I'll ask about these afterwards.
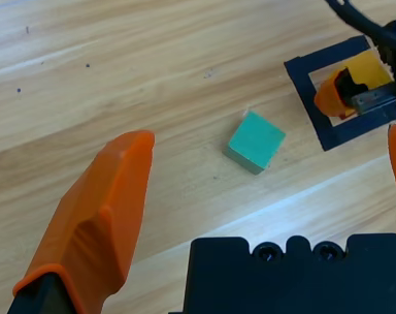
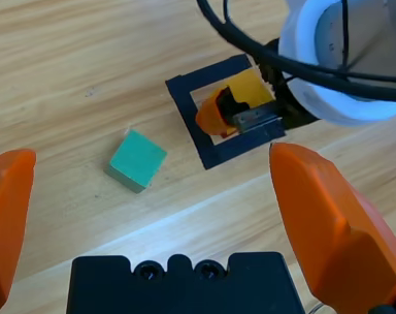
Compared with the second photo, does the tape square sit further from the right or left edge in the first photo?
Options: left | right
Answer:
left
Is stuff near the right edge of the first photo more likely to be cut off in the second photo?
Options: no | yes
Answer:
no
